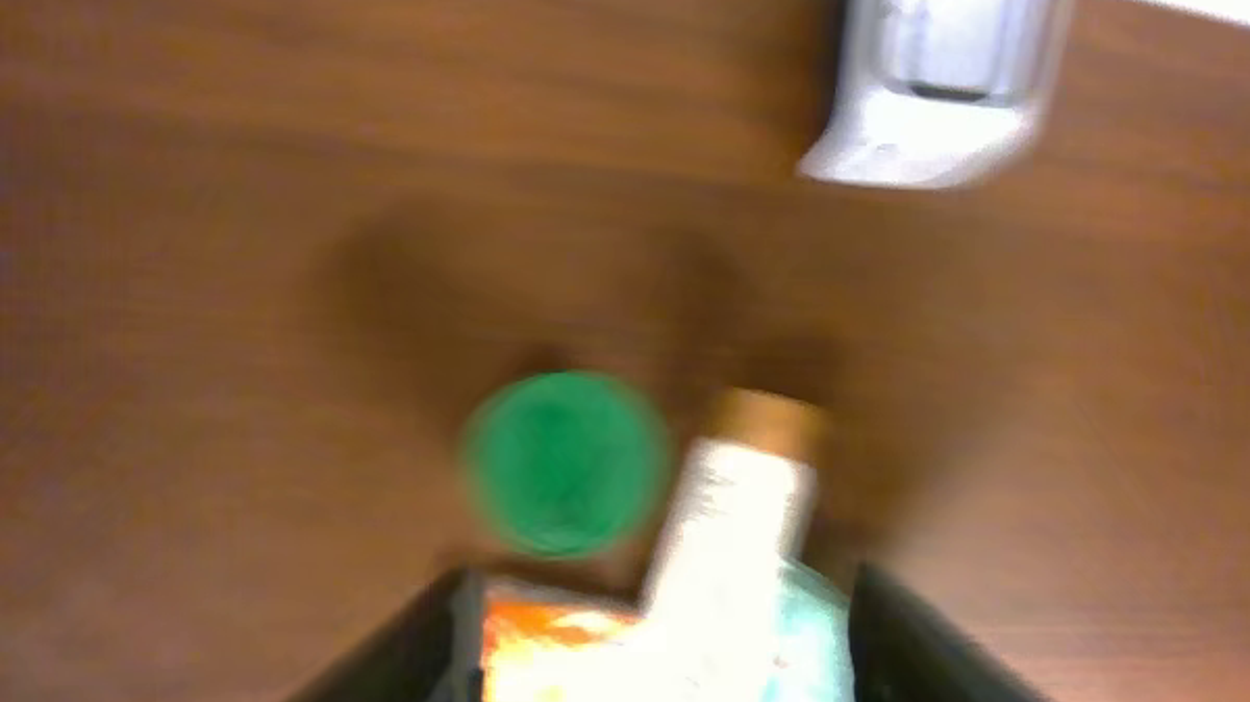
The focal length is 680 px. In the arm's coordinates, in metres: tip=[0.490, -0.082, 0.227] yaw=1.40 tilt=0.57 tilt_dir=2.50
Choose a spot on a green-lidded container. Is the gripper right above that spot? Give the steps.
Green-lidded container: pixel (567, 440)
Spot straight below the gripper: (547, 474)
Error right in the picture ≈ 0.007 m
Error up in the picture ≈ 0.012 m
Picture right, in the arm's axes = (cos(yaw), sin(yaw)) = (cos(1.40), sin(1.40)) = (0.170, 0.985)
Picture up, in the arm's axes = (-sin(yaw), cos(yaw)) = (-0.985, 0.170)
Move = error right * picture right + error up * picture up = 0.007 * (0.170, 0.985) + 0.012 * (-0.985, 0.170) = (-0.011, 0.009) m
Goal = tip + move = (0.490, -0.082) + (-0.011, 0.009) = (0.479, -0.073) m
Distance to move = sqrt((-0.011)^2 + 0.009^2) = 0.014 m
Lined up (within 0.02 m)? 0.014 < 0.02, so yes
